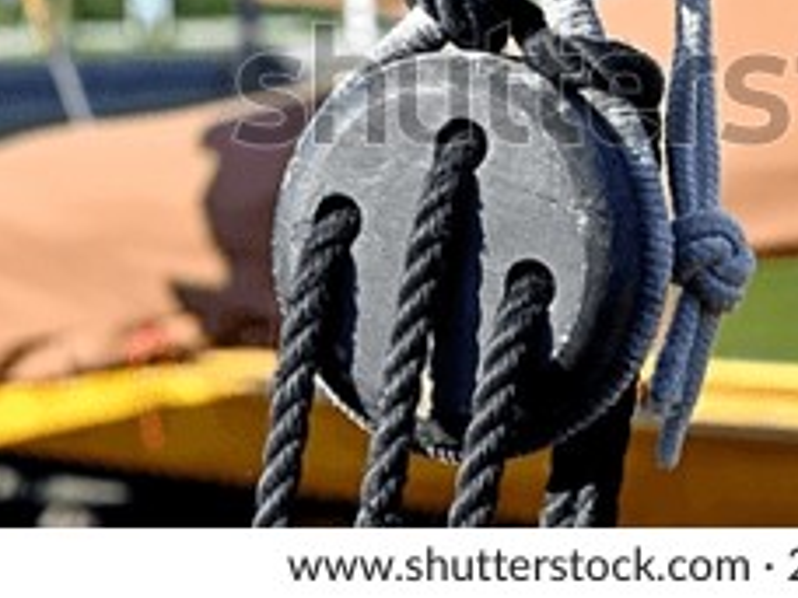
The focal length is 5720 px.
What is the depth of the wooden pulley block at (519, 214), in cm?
143.9
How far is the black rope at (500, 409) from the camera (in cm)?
143.1
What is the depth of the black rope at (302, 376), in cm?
145.4
